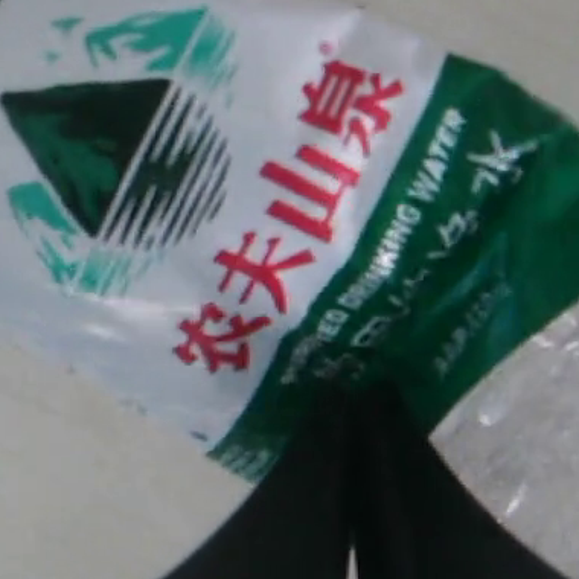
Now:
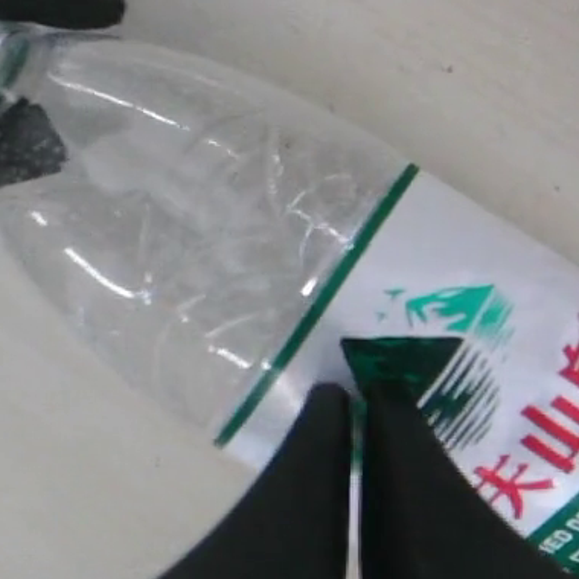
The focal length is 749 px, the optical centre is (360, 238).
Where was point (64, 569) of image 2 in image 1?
out of view
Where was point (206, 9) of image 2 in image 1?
out of view
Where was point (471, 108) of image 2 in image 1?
out of view
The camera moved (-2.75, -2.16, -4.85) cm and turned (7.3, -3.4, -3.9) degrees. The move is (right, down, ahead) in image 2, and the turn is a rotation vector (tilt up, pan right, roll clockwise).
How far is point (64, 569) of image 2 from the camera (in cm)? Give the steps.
Match in image 1: out of view, so can't triangulate
Depth by eye ≈ 20.5 cm
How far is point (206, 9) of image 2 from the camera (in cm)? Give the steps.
Match in image 1: out of view, so can't triangulate
Depth by eye ≈ 16.9 cm
